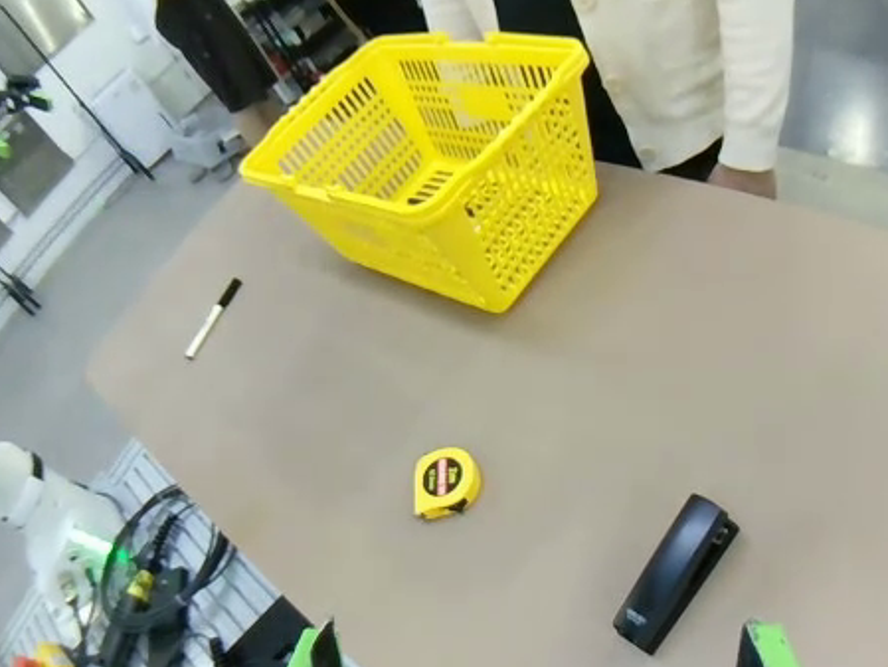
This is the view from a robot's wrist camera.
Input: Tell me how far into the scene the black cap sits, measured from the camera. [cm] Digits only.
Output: 95.3
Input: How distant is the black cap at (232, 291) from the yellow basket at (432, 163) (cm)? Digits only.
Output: 33.7
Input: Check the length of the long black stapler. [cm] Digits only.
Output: 11.4
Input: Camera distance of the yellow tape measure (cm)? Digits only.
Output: 62.9
